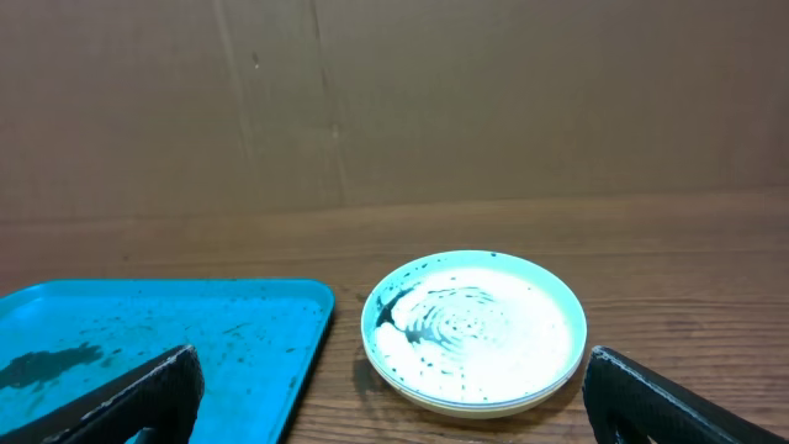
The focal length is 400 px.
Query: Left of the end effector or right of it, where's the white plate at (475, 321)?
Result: right
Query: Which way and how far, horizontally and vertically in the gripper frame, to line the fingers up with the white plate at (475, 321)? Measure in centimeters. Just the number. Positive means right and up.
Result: 7.2, -15.5
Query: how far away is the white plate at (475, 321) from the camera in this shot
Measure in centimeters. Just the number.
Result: 35.1
